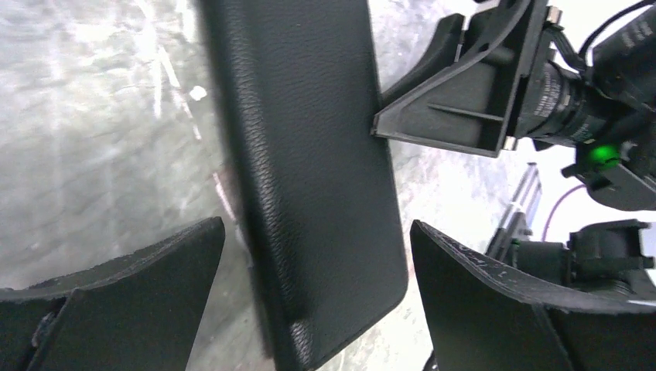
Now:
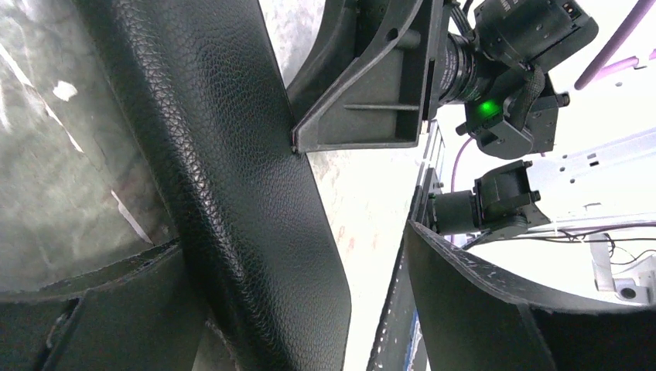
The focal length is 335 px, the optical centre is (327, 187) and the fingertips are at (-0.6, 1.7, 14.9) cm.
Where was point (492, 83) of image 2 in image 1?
[609, 127]
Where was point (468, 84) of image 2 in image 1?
[575, 119]
